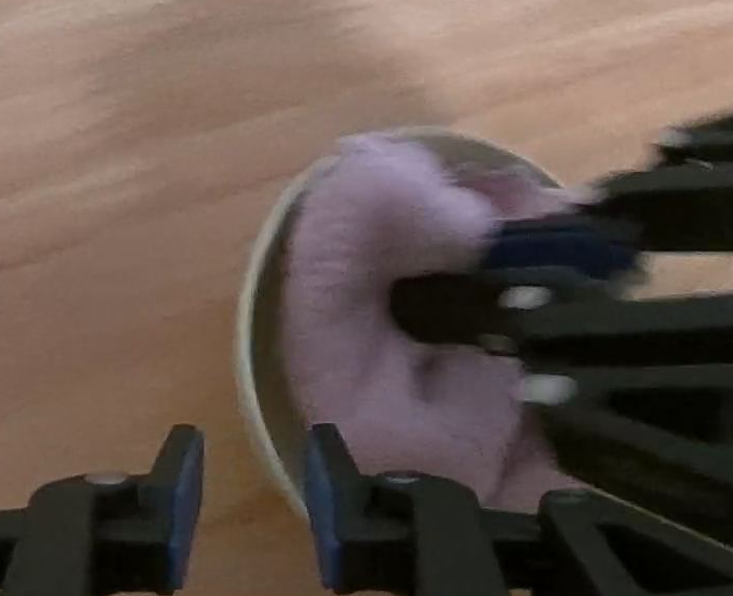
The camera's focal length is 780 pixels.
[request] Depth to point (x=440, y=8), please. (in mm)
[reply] 311 mm
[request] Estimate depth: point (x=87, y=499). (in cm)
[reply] 9.1 cm
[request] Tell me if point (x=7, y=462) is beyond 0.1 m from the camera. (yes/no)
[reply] Yes
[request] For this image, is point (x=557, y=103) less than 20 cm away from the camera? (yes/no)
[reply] No
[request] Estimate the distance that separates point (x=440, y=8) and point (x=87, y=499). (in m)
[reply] 0.271 m
